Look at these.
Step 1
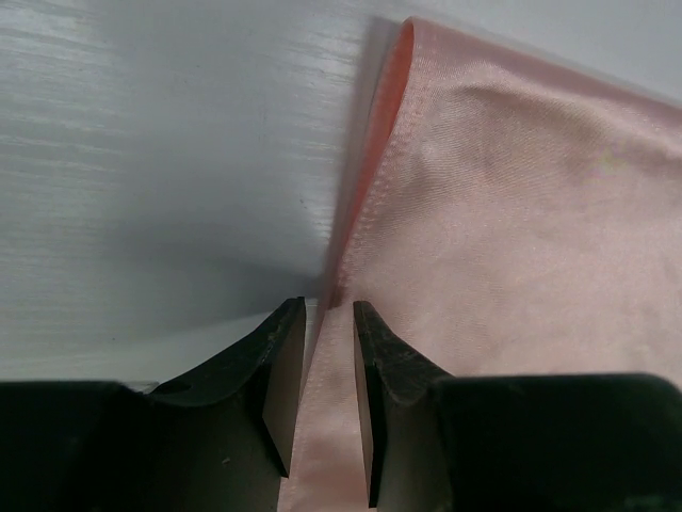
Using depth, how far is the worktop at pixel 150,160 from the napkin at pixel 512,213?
13.2cm

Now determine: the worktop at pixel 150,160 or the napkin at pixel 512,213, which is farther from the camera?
The napkin

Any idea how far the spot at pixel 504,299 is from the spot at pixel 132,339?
15.1cm

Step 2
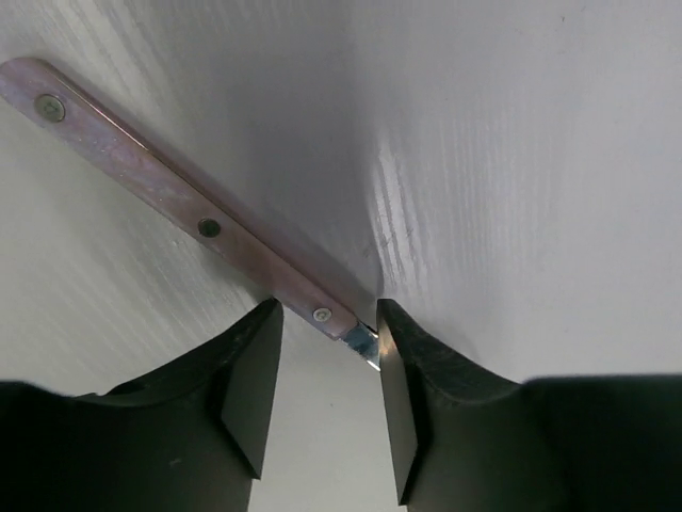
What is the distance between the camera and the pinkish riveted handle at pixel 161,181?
11.4cm

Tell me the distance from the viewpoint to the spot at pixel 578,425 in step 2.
3.2cm

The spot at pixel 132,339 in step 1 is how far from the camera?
13.8cm

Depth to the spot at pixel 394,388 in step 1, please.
7.1cm

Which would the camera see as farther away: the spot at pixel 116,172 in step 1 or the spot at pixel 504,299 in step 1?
The spot at pixel 504,299 in step 1

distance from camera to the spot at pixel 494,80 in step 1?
13.6cm

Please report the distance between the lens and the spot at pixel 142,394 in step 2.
7.0cm

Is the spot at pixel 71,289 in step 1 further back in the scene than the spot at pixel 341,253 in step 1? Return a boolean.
False

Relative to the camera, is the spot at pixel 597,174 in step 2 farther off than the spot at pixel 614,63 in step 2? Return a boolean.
True

